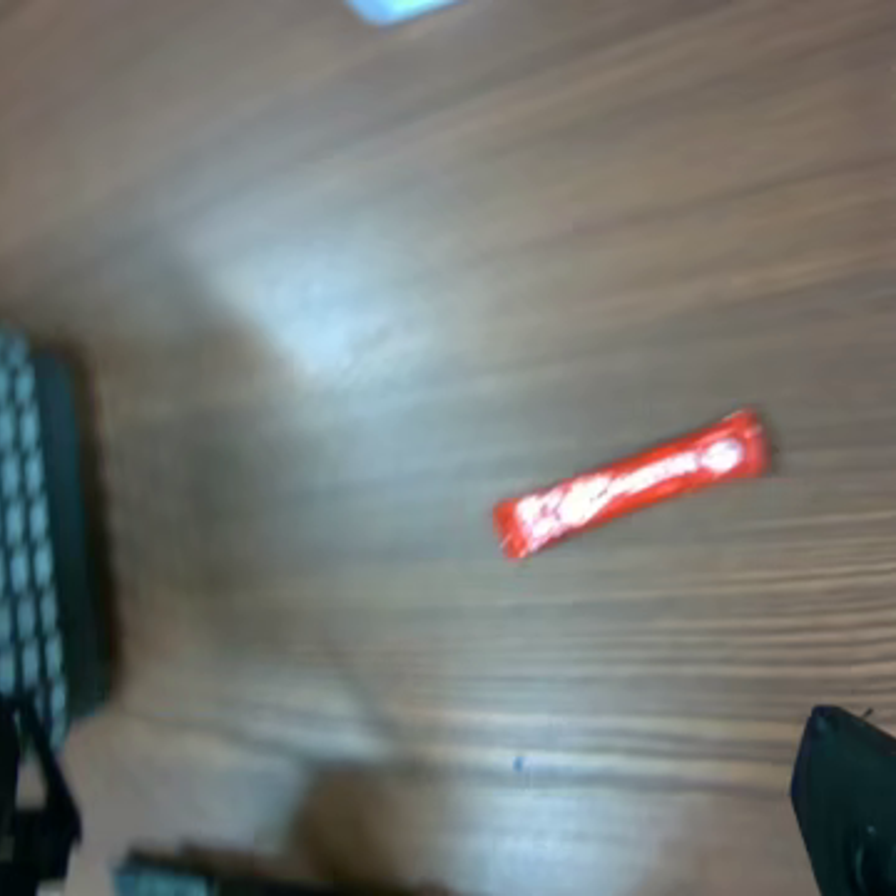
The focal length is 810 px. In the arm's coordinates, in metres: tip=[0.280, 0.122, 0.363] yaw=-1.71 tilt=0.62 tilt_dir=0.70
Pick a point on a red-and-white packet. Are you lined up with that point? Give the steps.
Red-and-white packet: pixel (720, 456)
Going straight down, the gripper lands at: (743, 492)
Offset right in the picture ≈ -0.011 m
Offset up in the picture ≈ 0.019 m
Picture right, in the arm's axes = (cos(yaw), sin(yaw)) = (cos(-1.71), sin(-1.71)) = (-0.139, -0.990)
Picture up, in the arm's axes = (-sin(yaw), cos(yaw)) = (0.990, -0.139)
Move = offset right * picture right + offset up * picture up = -0.011 * (-0.139, -0.990) + 0.019 * (0.990, -0.139) = (0.020, 0.008) m
Goal = tip + move = (0.280, 0.122) + (0.020, 0.008) = (0.300, 0.130) m
Length of the move = sqrt(0.020^2 + 0.008^2) = 0.022 m
Lined up (within 0.02 m)? 0.022 >= 0.02, so no
